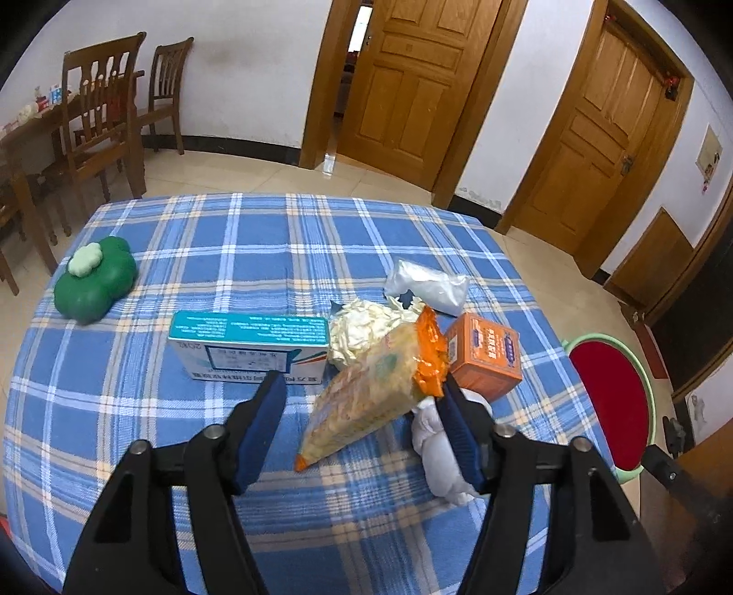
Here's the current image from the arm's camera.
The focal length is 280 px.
dist the crumpled cream wrapper near (362, 332) to the noodle packet near (367, 398)?
54 mm
Compare the depth of the noodle packet near (367, 398) and the crumpled cream wrapper near (362, 332); which is closer to the camera?
the noodle packet
Which object lies further away from the lens, the spot at pixel (401, 236) or the spot at pixel (522, 424)?
the spot at pixel (401, 236)
How far does the spot at pixel (253, 516) lie from the point of view of this shot?
113 mm
nearer the camera? the spot at pixel (356, 141) or the spot at pixel (291, 386)
the spot at pixel (291, 386)
